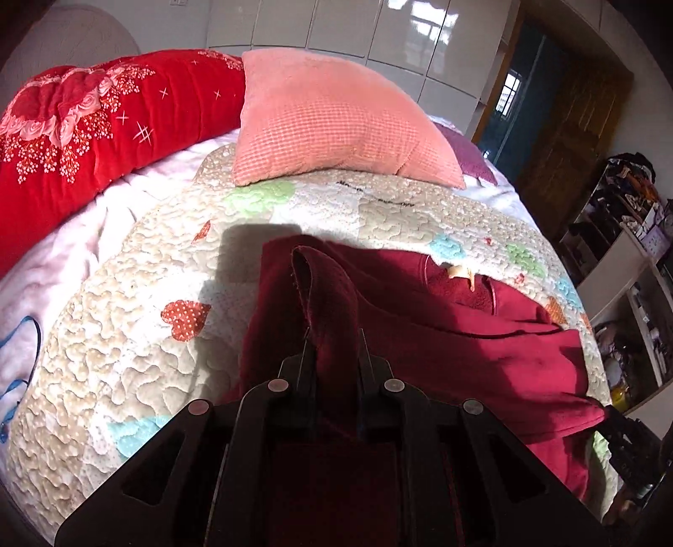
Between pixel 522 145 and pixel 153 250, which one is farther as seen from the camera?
pixel 522 145

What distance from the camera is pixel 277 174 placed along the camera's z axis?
0.32 metres

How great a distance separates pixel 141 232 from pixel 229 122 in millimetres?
324

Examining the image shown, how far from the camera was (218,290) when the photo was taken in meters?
0.22

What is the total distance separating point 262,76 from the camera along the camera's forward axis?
1.093ft

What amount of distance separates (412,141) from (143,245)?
401mm

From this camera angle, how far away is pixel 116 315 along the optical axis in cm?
17.1

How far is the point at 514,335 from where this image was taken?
22.7cm

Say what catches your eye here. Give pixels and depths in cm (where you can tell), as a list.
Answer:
- dark red sweater [442,332]: 21.1 cm
- pink pillow [336,122]: 30.5 cm
- red floral duvet [84,126]

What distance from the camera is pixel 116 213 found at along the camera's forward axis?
0.26m

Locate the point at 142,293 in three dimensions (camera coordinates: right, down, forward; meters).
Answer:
(-0.176, 0.017, 0.194)

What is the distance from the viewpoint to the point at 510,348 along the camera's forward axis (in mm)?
215

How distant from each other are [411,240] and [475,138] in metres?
2.55

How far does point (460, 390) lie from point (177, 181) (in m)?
0.43

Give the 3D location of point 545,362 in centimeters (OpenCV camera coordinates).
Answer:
(23.9, 9.7, 20.6)

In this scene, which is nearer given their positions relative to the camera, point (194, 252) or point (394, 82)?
point (194, 252)

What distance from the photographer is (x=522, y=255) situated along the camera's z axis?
0.36m

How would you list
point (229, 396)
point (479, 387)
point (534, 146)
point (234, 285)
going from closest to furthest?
point (229, 396) < point (479, 387) < point (234, 285) < point (534, 146)
